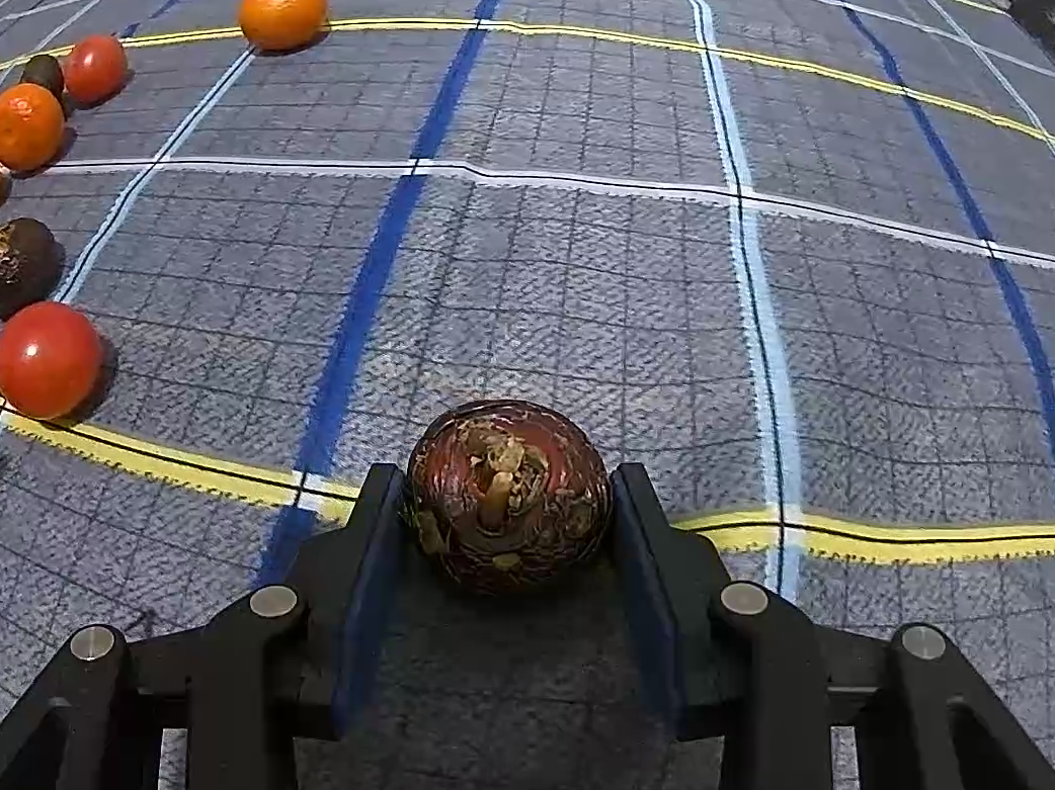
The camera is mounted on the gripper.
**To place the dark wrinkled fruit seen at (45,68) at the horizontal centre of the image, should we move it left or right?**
right

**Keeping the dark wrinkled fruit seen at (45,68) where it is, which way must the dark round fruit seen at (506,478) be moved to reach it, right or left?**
left

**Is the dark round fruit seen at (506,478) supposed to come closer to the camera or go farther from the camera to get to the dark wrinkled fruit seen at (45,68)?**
farther

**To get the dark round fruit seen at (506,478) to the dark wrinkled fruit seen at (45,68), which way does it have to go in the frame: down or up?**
up

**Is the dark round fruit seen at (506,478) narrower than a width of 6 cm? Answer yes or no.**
yes

